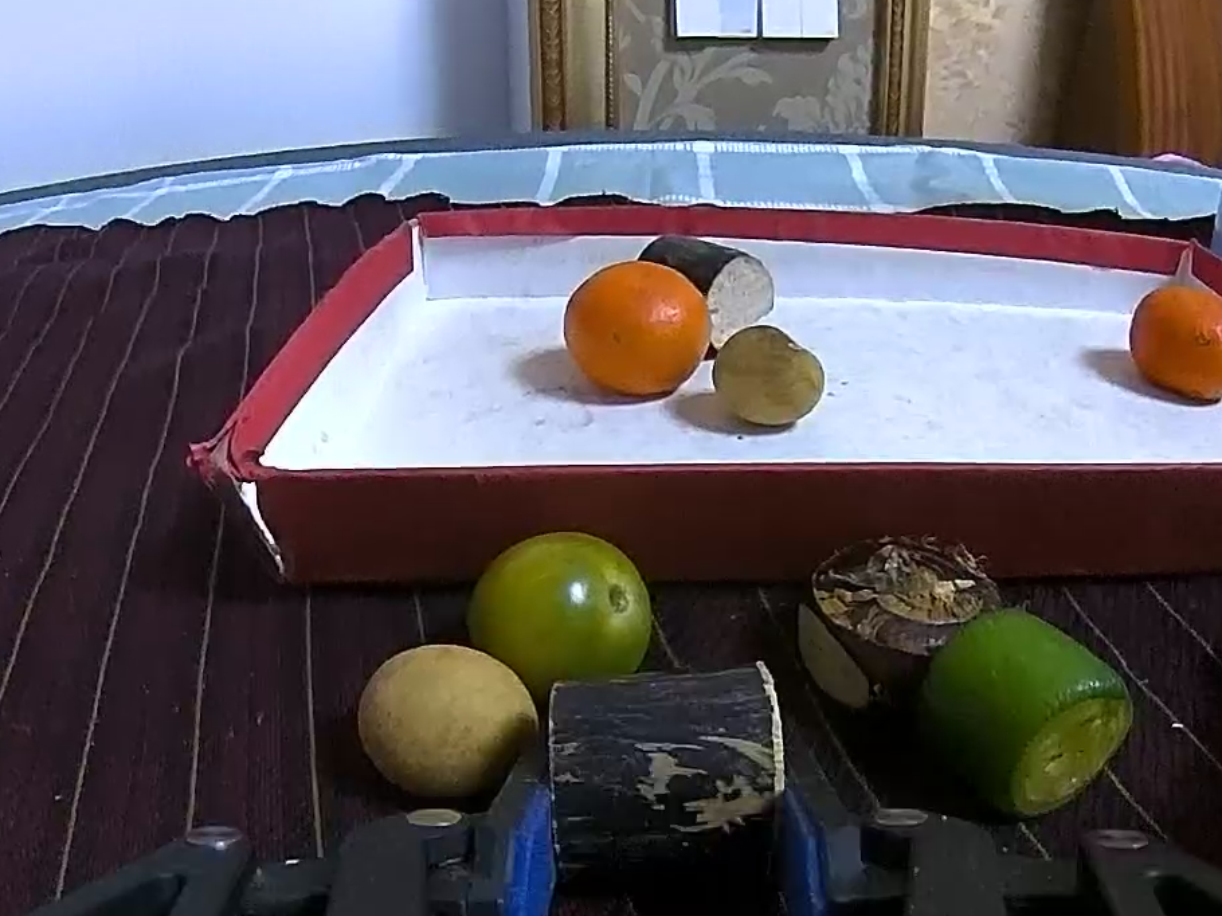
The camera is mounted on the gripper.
Q1. Before I do anything, I need to know how wide the dark cylinder seen at x=661, y=768 is. Answer in cm.
A1. 3.2 centimeters wide.

Q2. whats closer to the camera the dark cylinder seen at x=661, y=768 or the green fruit seen at x=559, y=602
A2. The dark cylinder, it seems.

Q3. What depth would a depth sensor at the camera report for the yellowish fruit seen at x=446, y=721, in cm?
A3. That's 16.0 centimeters.

